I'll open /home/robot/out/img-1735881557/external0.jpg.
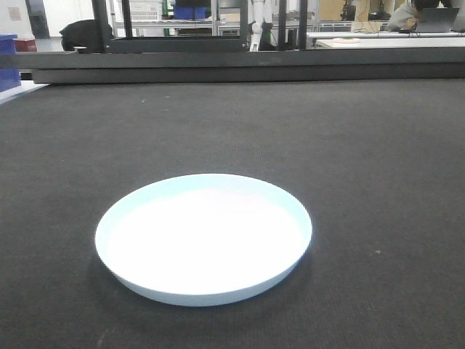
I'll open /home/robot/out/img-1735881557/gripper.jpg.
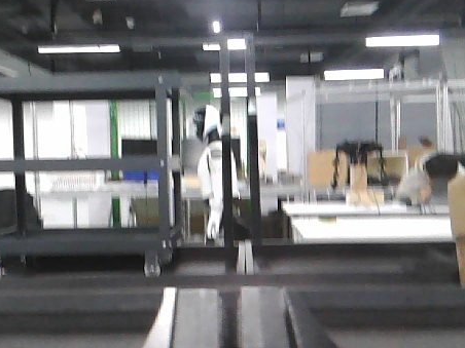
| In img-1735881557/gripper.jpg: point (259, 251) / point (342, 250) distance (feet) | 1.1 |
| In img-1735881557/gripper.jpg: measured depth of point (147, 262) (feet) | 5.8 |
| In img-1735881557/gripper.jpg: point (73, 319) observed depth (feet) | 3.3 |
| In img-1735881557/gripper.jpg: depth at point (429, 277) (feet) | 4.3 |
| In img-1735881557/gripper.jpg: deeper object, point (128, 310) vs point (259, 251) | point (259, 251) |
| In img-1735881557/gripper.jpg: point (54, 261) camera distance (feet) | 6.3 |
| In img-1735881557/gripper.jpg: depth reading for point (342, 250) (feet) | 6.6 |
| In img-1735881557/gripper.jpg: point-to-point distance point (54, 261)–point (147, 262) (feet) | 1.4 |
